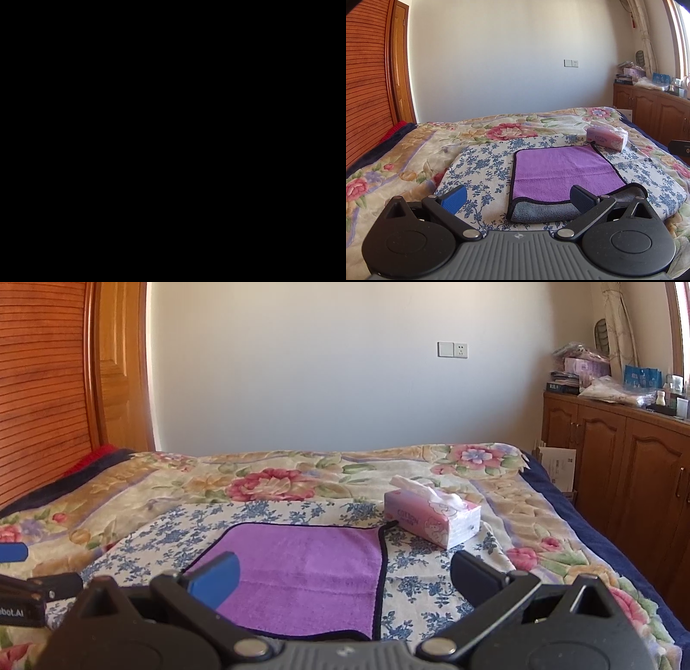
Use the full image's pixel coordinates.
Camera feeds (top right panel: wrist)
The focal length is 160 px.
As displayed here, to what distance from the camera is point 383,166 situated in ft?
1.480

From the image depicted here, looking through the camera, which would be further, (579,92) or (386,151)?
(579,92)

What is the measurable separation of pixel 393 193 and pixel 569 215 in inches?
19.19

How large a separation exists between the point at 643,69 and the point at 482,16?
188.3 centimetres

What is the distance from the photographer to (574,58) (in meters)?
1.516

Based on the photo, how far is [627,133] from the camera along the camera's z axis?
50.8 centimetres

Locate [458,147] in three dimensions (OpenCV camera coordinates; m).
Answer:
(-0.265, -0.009, 0.660)

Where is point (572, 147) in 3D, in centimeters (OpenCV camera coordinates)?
(18.6, -0.6, 54.3)

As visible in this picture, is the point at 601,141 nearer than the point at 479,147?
Yes

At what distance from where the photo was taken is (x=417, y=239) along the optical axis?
0.158ft

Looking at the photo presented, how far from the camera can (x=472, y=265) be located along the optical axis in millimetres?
41

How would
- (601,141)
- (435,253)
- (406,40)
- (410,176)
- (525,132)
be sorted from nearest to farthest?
(435,253)
(410,176)
(601,141)
(525,132)
(406,40)

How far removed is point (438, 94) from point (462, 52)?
56.5cm

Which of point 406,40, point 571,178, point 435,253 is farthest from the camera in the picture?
point 406,40

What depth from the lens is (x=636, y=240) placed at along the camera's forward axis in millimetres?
45

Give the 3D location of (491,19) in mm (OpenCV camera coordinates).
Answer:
(-305, -1407, 1289)

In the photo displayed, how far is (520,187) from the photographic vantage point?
1.195ft

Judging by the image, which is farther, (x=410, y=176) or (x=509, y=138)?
(x=509, y=138)

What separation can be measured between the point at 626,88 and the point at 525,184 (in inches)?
67.73

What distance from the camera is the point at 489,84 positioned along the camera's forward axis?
161.7 centimetres

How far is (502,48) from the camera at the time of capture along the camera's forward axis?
145.2cm

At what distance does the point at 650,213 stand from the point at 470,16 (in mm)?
2008

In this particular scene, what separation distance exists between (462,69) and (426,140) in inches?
46.33
